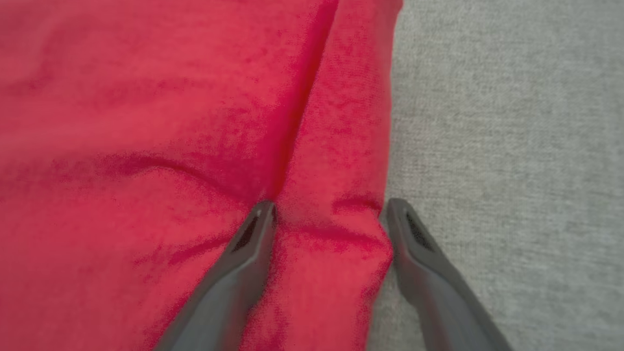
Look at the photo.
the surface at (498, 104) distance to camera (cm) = 10.9
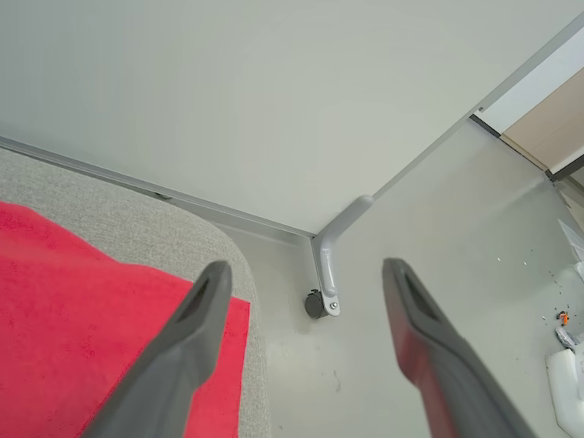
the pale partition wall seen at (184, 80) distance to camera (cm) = 55.9
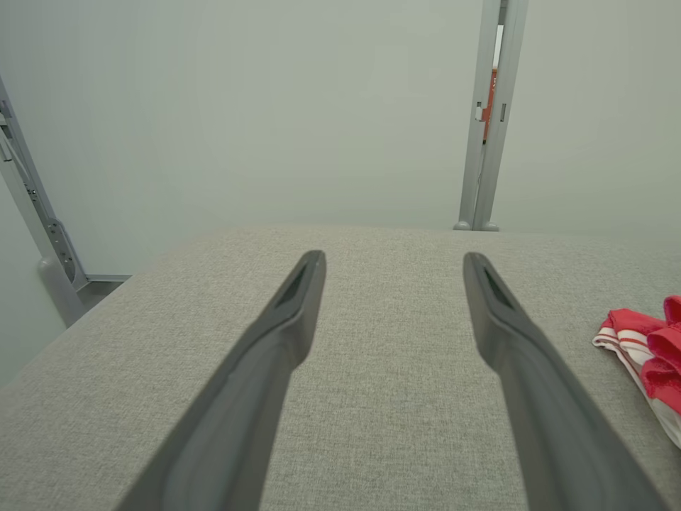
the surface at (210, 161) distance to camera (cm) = 78.8
